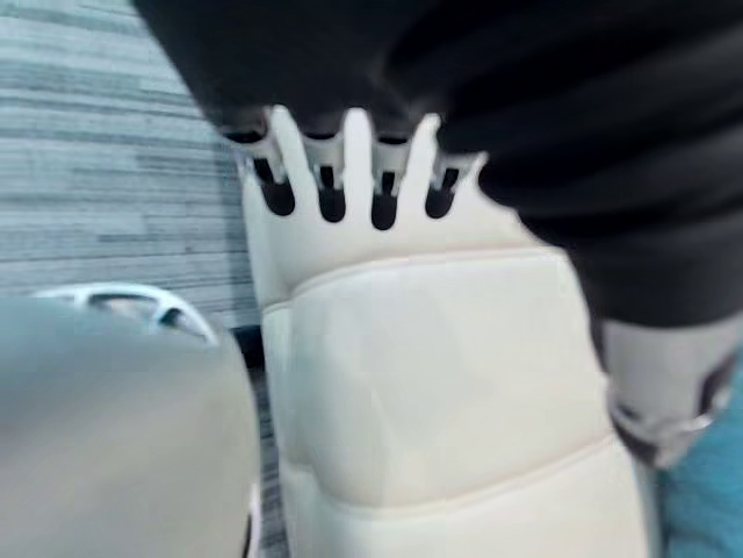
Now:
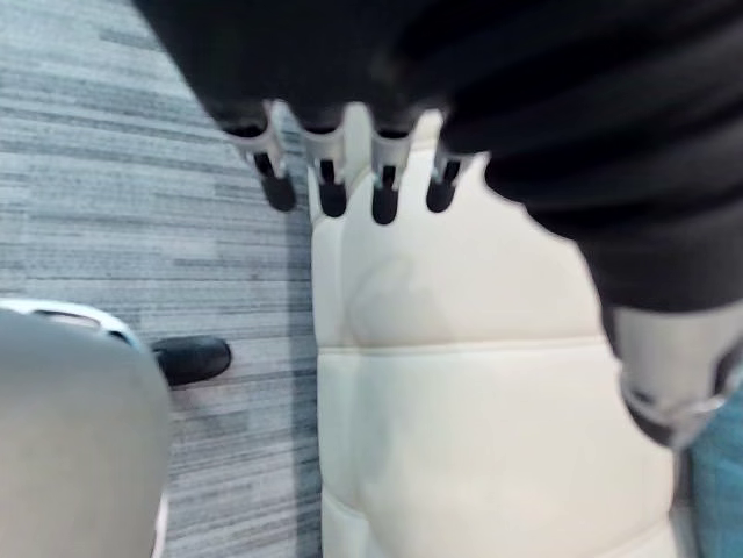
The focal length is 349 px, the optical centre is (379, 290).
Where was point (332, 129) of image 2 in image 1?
on the gripper
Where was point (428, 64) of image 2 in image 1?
on the gripper
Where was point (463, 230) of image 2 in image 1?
[365, 150]
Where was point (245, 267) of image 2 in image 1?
[178, 241]
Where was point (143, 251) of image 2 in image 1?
[62, 229]
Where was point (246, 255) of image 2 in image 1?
[178, 227]
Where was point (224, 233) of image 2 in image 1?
[152, 206]
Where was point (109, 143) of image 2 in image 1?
[18, 120]
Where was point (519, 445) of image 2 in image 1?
[437, 362]
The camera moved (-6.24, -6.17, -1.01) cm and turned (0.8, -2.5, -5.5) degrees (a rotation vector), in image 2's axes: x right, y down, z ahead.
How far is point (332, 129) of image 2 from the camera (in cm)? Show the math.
Match in image 1: it moves with the camera, so can't triangulate
Estimated depth ≈ 9.6 cm
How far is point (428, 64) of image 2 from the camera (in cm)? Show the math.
Match in image 1: it moves with the camera, so can't triangulate
Estimated depth ≈ 6.0 cm
